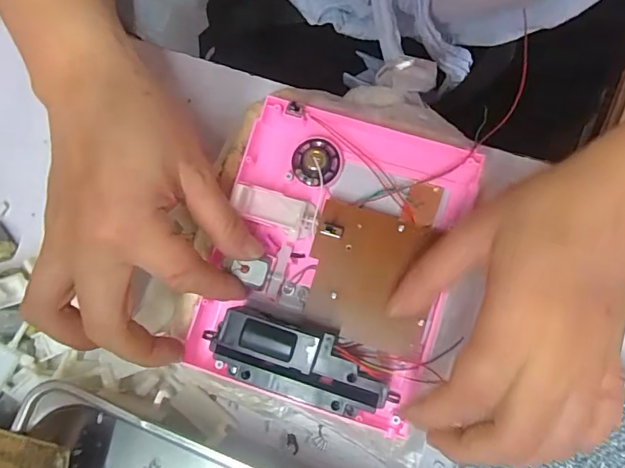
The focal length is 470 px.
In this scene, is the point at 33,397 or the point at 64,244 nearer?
the point at 64,244

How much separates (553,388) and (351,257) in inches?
4.73

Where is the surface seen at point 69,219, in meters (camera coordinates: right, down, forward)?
(-0.107, -0.007, 0.210)

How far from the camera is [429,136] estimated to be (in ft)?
0.879

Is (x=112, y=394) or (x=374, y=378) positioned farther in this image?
(x=112, y=394)

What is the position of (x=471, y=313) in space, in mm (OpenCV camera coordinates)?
(89, 44, 255)

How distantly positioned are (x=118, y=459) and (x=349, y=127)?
0.817 ft

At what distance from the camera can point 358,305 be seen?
26.2cm

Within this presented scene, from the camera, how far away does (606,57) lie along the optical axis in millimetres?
395

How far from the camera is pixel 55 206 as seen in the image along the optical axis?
219 mm

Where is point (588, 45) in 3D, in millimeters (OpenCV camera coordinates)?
(238, -162, 391)

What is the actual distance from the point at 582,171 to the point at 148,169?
192mm

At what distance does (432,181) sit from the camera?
27.1 centimetres

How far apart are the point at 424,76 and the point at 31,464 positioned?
30.7 cm

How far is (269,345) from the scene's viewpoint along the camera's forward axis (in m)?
0.233

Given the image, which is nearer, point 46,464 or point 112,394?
point 46,464

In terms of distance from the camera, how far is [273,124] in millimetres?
280

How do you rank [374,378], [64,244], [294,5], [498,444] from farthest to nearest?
[294,5], [374,378], [64,244], [498,444]

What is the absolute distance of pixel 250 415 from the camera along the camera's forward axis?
299mm

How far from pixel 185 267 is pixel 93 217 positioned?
1.80 inches

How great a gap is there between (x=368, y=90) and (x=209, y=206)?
0.123 m

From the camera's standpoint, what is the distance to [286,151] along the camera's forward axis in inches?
11.02

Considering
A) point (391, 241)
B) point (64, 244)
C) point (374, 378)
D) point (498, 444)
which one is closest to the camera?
point (498, 444)
